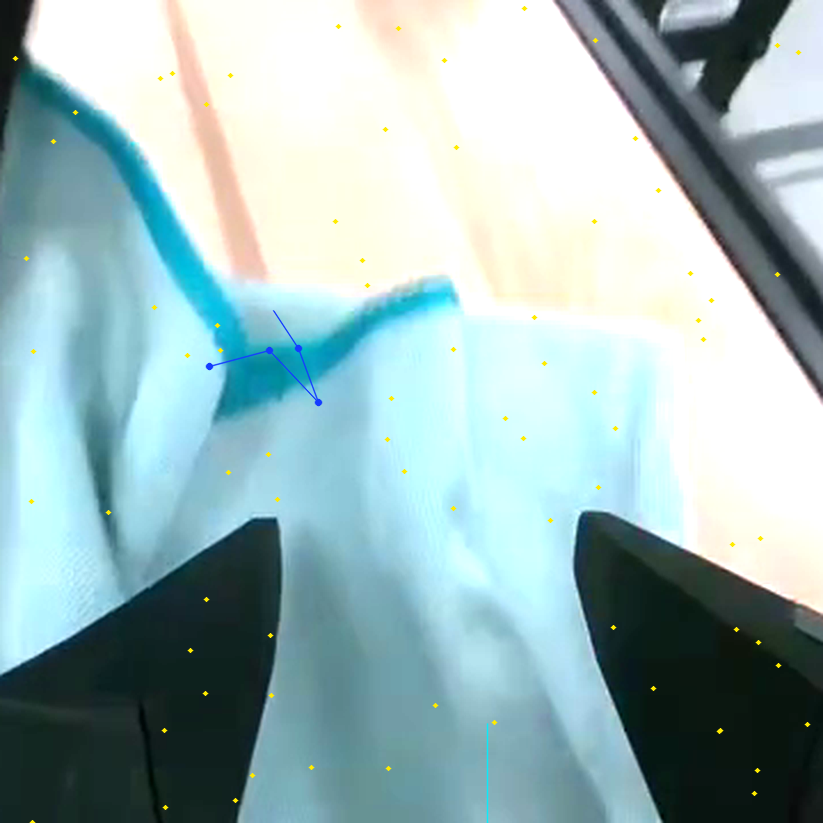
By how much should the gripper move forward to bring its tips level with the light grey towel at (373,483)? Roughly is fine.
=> 2cm.
